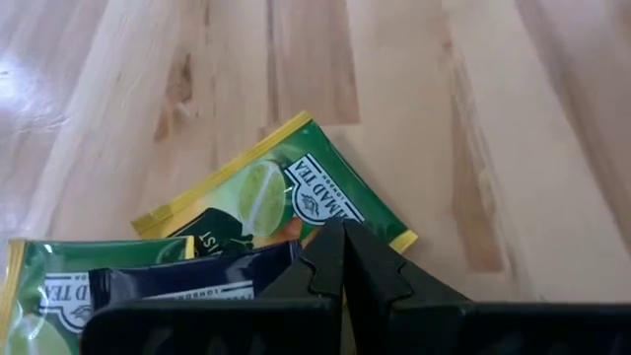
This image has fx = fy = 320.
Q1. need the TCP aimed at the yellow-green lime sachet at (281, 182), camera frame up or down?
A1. up

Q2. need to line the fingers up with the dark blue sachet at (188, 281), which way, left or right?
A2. left

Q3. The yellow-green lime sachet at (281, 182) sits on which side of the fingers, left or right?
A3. left

